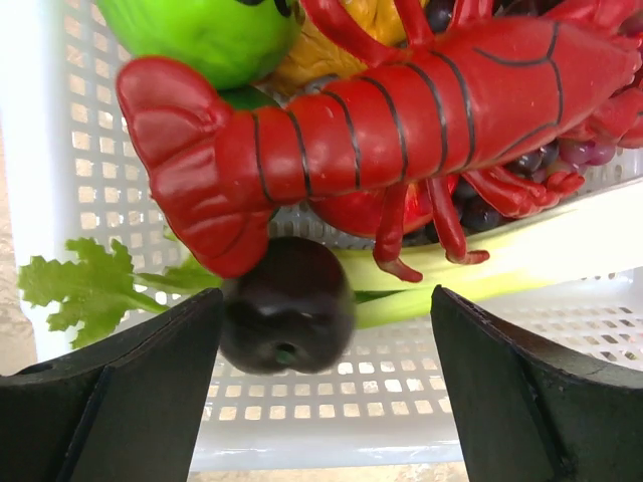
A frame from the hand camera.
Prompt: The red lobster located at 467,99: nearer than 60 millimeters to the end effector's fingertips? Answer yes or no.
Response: No.

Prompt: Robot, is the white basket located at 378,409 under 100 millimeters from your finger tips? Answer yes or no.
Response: Yes.

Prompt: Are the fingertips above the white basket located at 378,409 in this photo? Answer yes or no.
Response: Yes.

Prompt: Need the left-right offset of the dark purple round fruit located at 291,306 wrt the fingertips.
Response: Left 13 millimeters.

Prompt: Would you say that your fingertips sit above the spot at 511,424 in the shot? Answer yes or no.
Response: Yes.

